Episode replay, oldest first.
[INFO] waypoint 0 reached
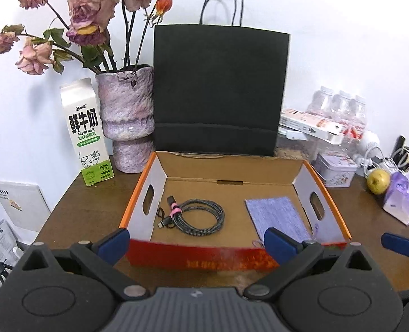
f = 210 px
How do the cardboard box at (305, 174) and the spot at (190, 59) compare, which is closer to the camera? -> The spot at (190, 59).
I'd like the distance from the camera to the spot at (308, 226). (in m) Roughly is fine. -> 0.35 metres.
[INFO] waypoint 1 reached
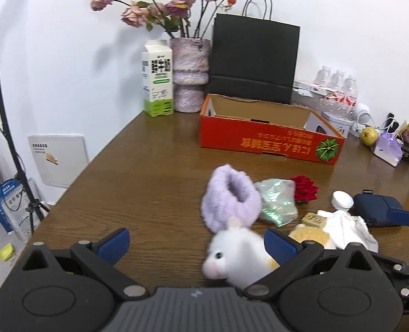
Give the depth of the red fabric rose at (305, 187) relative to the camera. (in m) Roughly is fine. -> 0.30 metres.
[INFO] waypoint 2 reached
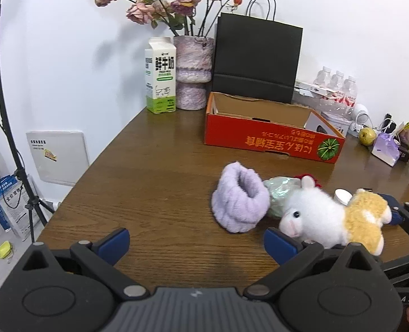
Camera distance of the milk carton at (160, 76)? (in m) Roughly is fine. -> 0.56 metres.
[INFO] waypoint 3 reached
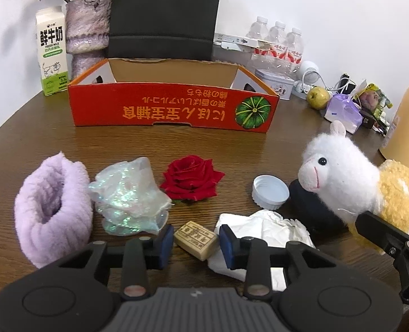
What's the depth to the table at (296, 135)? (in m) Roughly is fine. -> 0.37 metres.
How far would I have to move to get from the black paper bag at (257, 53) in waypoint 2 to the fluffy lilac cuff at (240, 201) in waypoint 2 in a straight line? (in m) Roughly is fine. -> 0.51 metres.
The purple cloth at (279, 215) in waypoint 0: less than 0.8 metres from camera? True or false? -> True.
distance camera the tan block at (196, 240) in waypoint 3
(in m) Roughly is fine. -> 0.14 metres.
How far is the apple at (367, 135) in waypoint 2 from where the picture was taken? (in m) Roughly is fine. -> 0.58 metres.
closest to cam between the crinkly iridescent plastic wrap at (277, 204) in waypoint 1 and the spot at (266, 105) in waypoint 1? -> The crinkly iridescent plastic wrap at (277, 204) in waypoint 1.
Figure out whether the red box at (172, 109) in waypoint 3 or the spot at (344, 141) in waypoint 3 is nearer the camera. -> The spot at (344, 141) in waypoint 3.
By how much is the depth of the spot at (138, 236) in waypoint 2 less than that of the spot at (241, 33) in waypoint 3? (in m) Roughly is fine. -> 0.31 metres.
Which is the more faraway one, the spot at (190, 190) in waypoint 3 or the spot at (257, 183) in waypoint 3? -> The spot at (257, 183) in waypoint 3.
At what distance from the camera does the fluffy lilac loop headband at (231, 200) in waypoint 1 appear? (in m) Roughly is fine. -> 0.23 metres.
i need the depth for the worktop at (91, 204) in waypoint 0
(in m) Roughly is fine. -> 0.39 metres.
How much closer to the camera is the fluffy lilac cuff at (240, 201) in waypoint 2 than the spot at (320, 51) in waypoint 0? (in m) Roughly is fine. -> 0.19 metres.
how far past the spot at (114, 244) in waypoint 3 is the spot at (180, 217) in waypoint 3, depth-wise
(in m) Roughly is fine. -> 0.04 metres.
